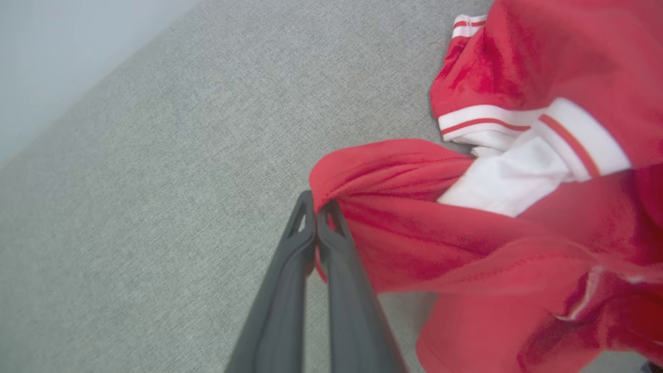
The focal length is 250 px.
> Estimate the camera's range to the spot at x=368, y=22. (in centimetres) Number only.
21.7
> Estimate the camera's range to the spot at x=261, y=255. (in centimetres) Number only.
17.5
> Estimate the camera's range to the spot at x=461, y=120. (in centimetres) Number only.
16.9
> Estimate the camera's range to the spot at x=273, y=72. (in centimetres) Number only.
21.8
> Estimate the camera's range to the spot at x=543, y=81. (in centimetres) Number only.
14.3
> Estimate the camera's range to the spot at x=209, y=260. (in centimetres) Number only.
18.0
